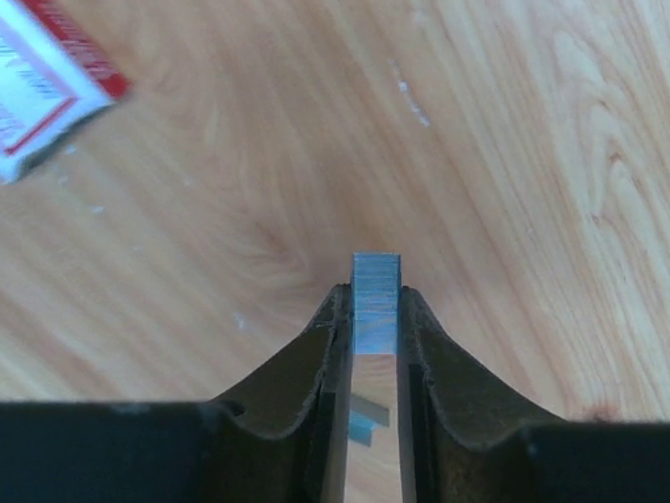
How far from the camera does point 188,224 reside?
0.162 meters

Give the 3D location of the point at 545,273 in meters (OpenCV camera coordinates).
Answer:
(0.060, 0.006, 0.158)

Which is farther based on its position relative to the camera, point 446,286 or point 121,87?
point 446,286

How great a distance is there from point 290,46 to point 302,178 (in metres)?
0.034

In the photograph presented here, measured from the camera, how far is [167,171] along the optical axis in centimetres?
15.3

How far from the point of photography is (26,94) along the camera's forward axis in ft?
0.433

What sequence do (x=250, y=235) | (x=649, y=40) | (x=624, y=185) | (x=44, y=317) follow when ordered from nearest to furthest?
(x=649, y=40)
(x=624, y=185)
(x=250, y=235)
(x=44, y=317)

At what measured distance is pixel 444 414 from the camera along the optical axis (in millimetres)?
70

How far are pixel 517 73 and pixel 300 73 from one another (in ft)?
0.166

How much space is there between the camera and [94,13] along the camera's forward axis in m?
0.132

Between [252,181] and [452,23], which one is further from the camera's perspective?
[252,181]

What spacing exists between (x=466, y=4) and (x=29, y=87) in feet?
0.324

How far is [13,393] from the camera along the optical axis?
0.212 meters

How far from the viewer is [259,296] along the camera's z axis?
0.175m

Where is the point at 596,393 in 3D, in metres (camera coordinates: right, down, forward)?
(0.087, 0.047, 0.183)

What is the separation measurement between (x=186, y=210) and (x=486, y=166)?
0.082m

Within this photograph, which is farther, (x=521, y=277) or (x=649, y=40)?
(x=521, y=277)

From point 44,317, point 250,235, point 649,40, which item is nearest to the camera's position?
point 649,40

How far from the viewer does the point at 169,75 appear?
138 mm

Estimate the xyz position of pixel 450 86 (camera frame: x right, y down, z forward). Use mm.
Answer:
(27, -39, 131)

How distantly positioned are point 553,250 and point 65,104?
12.8 centimetres

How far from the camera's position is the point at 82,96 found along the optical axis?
0.132 m

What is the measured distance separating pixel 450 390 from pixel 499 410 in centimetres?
1.0
